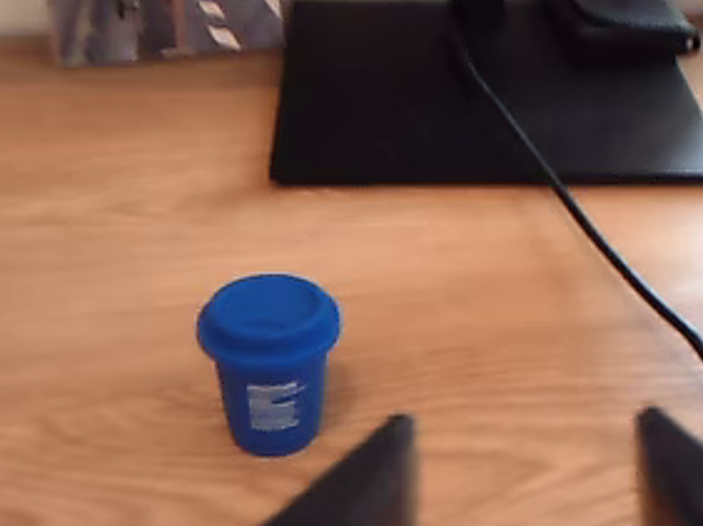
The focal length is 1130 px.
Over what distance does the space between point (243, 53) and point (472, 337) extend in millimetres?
236

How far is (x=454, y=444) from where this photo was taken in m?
0.31

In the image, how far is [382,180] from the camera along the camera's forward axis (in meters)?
0.42

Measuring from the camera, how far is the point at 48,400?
0.33 m

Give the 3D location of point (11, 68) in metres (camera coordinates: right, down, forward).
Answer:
(-0.149, -0.087, 0.516)

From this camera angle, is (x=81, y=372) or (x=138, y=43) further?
(x=138, y=43)

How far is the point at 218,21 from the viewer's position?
0.52 meters

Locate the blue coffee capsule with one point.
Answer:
[267, 365]

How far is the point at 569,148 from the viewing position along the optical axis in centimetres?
43.6

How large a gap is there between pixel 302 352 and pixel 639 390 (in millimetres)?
106

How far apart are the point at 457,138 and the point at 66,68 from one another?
0.611 ft

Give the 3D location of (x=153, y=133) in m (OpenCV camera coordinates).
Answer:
(-0.079, -0.052, 0.462)

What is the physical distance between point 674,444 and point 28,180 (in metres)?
0.35

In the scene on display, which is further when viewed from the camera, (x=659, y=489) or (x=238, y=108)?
(x=238, y=108)

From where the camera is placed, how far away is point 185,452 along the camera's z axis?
0.31m

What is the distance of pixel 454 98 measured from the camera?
470 millimetres

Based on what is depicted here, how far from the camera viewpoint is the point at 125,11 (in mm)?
503

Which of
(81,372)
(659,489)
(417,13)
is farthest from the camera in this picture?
(417,13)
